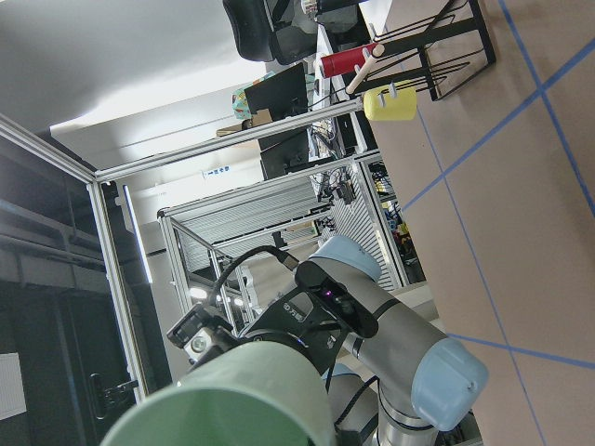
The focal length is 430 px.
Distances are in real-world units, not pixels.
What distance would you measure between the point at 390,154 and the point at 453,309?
0.487m

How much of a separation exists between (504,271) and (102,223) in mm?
1110

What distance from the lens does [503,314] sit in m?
0.894

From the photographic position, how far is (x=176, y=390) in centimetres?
14.2

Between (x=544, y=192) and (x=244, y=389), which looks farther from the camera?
(x=544, y=192)

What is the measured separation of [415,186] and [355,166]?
3.011ft

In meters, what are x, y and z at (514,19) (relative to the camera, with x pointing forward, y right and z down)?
(0.591, 0.300, -0.281)

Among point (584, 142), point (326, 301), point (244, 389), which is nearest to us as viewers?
point (244, 389)

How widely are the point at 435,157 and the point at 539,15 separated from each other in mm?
463

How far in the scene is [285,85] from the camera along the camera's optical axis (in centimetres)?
218.5

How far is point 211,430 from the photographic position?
0.179 meters

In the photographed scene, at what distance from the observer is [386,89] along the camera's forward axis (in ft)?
2.529

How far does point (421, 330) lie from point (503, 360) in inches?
27.29

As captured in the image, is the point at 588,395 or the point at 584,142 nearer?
the point at 584,142

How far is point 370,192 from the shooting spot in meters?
2.027

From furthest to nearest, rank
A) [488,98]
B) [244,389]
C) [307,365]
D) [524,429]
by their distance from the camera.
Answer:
1. [524,429]
2. [488,98]
3. [307,365]
4. [244,389]

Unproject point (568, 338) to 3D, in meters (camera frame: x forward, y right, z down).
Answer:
(0.693, 0.439, 0.190)

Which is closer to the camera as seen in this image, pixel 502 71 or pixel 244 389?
pixel 244 389

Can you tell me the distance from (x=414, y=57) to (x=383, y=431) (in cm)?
77.1

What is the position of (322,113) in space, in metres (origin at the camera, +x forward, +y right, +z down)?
(1.433, 0.081, -0.360)

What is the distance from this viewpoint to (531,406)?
0.892 metres

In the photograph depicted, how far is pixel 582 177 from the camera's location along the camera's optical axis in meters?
0.556

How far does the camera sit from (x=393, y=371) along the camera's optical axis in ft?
1.307
